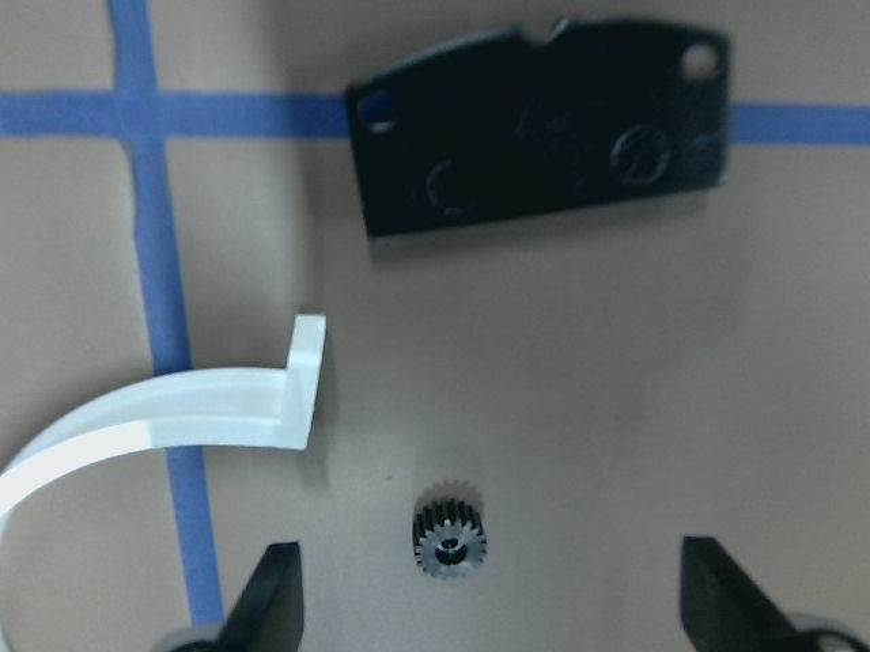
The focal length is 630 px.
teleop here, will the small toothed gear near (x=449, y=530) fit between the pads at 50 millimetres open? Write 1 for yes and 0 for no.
1
